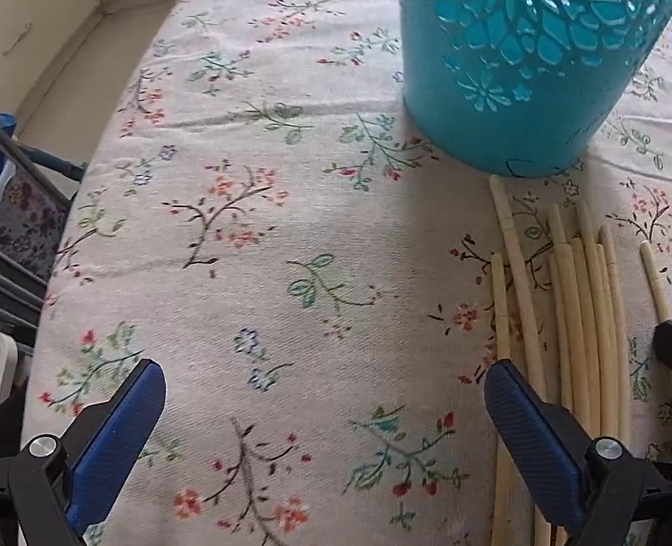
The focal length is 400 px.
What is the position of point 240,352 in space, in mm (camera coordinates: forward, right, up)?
(136, -33, -28)

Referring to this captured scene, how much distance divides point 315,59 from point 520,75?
0.127 meters

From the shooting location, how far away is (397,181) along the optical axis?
0.535 ft

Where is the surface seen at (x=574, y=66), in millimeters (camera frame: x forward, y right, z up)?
(97, 77, 64)

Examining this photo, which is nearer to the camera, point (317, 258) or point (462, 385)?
point (462, 385)

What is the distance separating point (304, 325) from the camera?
14.0 cm

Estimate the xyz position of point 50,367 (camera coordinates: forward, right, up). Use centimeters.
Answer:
(13.3, -11.9, -4.2)

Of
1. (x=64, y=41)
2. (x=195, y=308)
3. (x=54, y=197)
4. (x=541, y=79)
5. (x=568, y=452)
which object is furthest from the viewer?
(x=64, y=41)

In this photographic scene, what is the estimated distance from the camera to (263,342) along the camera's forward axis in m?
0.137

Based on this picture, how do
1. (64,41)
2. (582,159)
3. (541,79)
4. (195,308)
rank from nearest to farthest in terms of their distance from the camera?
(541,79)
(195,308)
(582,159)
(64,41)

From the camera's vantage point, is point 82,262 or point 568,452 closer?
point 568,452

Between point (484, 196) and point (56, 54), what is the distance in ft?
4.414

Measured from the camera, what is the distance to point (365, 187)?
0.163m

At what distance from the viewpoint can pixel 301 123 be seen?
0.588 ft

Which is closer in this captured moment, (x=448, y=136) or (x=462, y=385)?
(x=462, y=385)

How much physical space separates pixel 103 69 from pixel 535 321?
4.083 ft

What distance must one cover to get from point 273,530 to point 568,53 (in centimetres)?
17.7

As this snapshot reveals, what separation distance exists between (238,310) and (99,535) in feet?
0.351

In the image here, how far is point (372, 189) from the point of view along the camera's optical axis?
0.162 metres

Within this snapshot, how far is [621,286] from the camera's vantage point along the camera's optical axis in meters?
0.138

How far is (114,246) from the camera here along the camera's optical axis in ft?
0.512

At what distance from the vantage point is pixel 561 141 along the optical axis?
0.135 m

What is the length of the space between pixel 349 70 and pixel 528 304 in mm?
148
